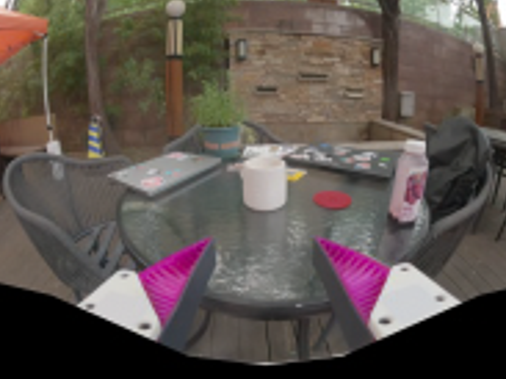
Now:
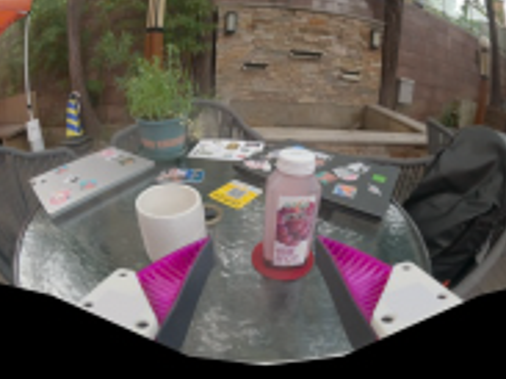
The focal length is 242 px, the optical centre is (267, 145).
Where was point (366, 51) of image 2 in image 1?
[367, 69]
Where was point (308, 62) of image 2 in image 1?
[314, 83]
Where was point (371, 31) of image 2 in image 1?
[371, 50]
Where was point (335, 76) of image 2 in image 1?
[341, 94]
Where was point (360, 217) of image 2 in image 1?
[375, 180]
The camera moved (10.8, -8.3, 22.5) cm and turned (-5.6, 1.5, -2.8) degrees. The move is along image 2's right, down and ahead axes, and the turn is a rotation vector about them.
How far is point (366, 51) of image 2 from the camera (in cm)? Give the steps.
Match in image 1: (367, 69)
Lens distortion: too large to triangulate
Depth by eye: about 313.3 cm
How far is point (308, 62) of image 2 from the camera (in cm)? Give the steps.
Match in image 1: (314, 83)
Lens distortion: small
With the camera's turn undone = (314, 83) rotated by (5.6, -1.5, 2.8) degrees = (312, 60)
Disparity in x = 312 - 308 = 4 px, too small to triangulate
Depth by eye: about 314.4 cm
